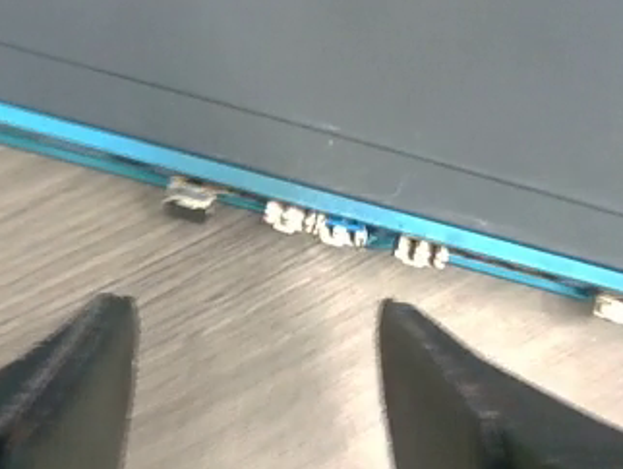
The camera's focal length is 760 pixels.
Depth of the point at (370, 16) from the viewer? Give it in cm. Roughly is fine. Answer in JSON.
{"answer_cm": 21}
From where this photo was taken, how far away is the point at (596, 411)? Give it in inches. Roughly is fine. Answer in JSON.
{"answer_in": 10}
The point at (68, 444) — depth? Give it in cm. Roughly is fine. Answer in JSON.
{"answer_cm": 10}
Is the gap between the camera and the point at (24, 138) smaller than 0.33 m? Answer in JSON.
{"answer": true}
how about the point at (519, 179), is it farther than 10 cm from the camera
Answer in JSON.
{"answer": true}
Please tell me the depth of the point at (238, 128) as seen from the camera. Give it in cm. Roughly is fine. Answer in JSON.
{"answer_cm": 20}
